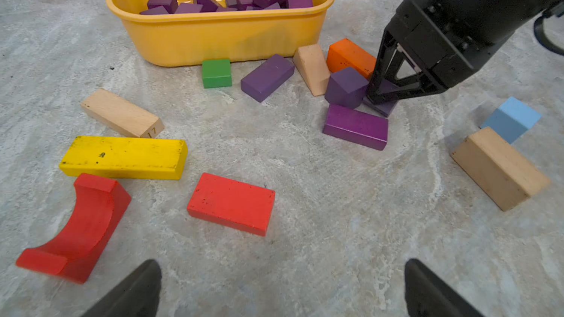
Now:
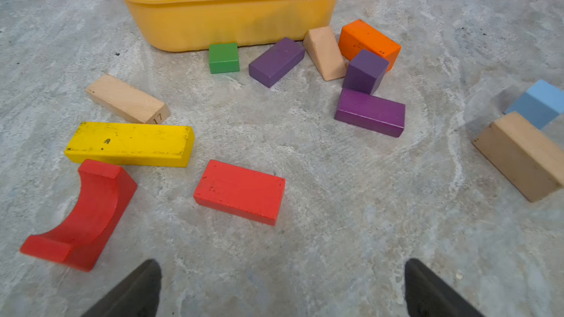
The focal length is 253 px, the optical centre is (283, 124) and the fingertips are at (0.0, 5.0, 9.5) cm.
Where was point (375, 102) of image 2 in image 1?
[360, 117]
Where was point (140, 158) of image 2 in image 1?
[134, 172]
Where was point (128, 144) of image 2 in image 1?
[122, 158]
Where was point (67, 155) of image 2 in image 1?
[61, 169]
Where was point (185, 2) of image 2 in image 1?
[180, 21]
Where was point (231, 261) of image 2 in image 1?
[222, 271]
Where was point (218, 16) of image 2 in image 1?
[211, 34]
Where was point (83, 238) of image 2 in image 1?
[78, 250]
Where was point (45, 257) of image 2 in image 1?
[40, 270]
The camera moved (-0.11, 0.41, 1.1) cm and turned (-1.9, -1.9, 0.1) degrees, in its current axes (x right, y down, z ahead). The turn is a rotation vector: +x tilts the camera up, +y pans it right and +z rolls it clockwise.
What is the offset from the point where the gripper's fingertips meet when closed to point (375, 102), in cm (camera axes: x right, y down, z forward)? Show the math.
Match in image 1: (360, 117)
Lens distortion: small
Corrected for the turn = (360, 117) rotated by (1.9, 1.9, -0.1) degrees = (369, 108)
Disparity in x = 369 - 375 = -6 px, too small to triangulate
Depth ≈ 23.2 cm
Right of the camera = (x - centre x) × depth / focal length = (375 - 283) × 23.2 / 253 = 8.4 cm
Down from the camera = (y - centre y) × depth / focal length = (102 - 124) × 23.2 / 253 = -2.0 cm
Offset = (right, down, depth) - fingertips = (8.4, -2.0, 23.2) - (0.0, 5.0, 9.5) = (8.4, -7.0, 13.7) cm
Is that point where the fingertips would close? no
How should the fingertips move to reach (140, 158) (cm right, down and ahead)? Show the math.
Match in image 1: (134, 172)
Lens distortion: small
Corrected for the turn = (134, 172) rotated by (1.9, 1.9, -0.1) degrees = (146, 163)
Disparity in x = 146 - 140 = 6 px, too small to triangulate
Depth ≈ 19.5 cm
Right of the camera = (x - centre x) × depth / focal length = (140 - 283) × 19.5 / 253 = -11.0 cm
Down from the camera = (y - centre y) × depth / focal length = (158 - 124) × 19.5 / 253 = 2.6 cm
Offset = (right, down, depth) - fingertips = (-11.0, 2.6, 19.5) - (0.0, 5.0, 9.5) = (-11.0, -2.4, 10.0) cm
Is that point where the fingertips would close? no
